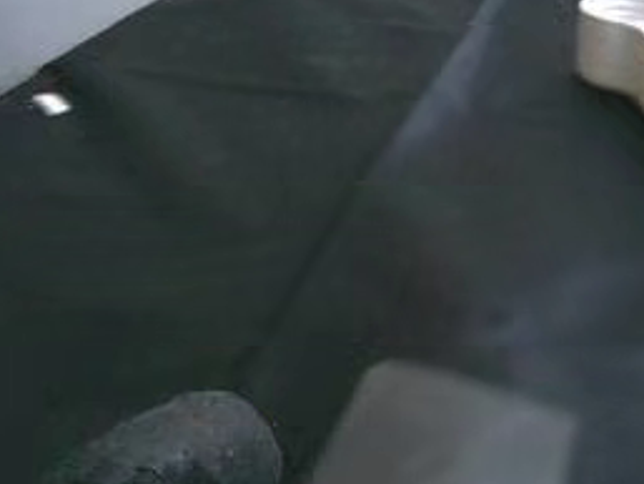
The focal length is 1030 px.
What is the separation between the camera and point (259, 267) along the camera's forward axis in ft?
1.060

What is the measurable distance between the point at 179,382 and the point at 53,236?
0.098 metres

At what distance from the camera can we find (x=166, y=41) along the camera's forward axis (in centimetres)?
51.6

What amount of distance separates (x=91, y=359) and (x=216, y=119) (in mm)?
164

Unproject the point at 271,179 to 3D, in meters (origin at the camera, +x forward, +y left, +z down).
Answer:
(0.377, 0.017, -0.022)

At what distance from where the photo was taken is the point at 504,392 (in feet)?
0.844

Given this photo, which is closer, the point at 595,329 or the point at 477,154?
the point at 595,329

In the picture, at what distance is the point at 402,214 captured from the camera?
0.349m

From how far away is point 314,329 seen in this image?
289 millimetres

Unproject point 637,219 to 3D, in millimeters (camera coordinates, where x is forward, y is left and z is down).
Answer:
(340, -108, -8)

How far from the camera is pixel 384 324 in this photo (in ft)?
0.949

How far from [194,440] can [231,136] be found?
0.331 metres

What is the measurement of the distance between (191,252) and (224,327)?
0.152 ft

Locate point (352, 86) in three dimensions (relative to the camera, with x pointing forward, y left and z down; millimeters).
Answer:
(455, -14, -67)

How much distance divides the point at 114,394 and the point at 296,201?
11.2 cm

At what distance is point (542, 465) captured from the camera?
23.3 centimetres

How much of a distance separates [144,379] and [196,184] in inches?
4.50

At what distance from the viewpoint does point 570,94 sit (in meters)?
0.443

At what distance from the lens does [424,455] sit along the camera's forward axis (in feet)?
0.782

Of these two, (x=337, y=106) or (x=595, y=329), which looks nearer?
(x=595, y=329)

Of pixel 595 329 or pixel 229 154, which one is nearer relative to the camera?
pixel 595 329
